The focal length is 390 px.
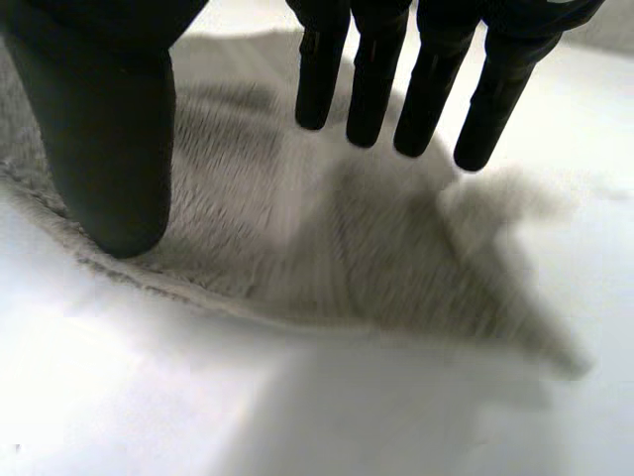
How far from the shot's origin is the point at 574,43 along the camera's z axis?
0.506m

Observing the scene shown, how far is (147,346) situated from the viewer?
0.138 meters

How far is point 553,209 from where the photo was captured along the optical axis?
0.213 meters

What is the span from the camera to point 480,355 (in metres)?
0.149

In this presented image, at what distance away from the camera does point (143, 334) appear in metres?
0.140

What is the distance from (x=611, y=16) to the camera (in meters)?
0.479

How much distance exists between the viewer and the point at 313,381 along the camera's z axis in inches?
5.35

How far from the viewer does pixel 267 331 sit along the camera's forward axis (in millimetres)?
144
